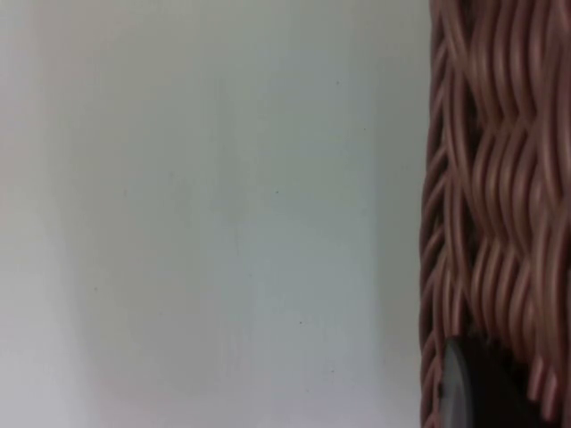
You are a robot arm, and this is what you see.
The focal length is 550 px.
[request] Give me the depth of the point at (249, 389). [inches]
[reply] roughly 10.4in
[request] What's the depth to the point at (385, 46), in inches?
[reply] roughly 10.9in
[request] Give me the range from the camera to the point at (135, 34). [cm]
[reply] roughly 23.1cm
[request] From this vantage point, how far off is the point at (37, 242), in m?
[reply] roughly 0.223m
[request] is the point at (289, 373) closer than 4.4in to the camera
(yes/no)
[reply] no
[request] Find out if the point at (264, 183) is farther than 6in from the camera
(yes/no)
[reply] yes
